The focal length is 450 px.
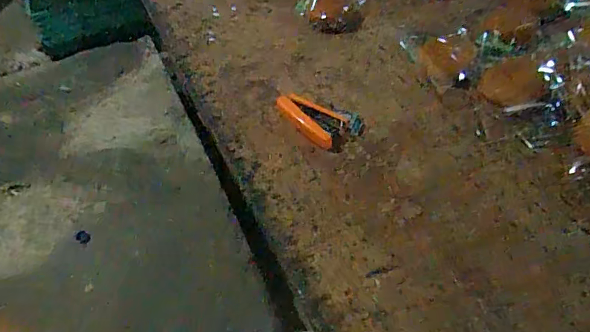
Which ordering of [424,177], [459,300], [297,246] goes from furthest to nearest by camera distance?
[424,177] > [297,246] > [459,300]

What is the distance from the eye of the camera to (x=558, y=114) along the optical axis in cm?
52.0

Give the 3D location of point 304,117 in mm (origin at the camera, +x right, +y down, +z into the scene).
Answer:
(12, -61, 560)

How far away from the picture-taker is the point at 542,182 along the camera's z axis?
0.487m

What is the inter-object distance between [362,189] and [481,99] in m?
0.207

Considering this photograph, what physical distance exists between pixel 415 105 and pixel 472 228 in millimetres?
188

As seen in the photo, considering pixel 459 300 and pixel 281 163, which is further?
pixel 281 163

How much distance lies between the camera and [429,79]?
601mm

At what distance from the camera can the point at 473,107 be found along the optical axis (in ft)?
1.858

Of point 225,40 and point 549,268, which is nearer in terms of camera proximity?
point 549,268

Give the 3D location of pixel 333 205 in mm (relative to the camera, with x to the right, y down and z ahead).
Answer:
(42, 43, 490)

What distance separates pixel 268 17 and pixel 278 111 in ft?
0.654

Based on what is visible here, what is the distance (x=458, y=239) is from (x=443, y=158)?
0.112 meters

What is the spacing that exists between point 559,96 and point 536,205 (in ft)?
0.478

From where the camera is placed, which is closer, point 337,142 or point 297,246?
point 297,246

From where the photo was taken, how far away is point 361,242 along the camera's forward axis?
0.459 m

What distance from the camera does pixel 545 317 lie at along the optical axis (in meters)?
0.397

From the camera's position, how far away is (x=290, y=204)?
493mm

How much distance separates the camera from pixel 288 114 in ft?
1.858

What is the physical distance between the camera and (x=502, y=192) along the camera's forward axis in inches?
19.10

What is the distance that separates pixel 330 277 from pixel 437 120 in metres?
0.258

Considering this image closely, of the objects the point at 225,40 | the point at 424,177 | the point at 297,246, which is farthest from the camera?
the point at 225,40

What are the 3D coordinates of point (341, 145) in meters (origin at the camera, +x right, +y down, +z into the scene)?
(0.056, -0.025, 0.543)
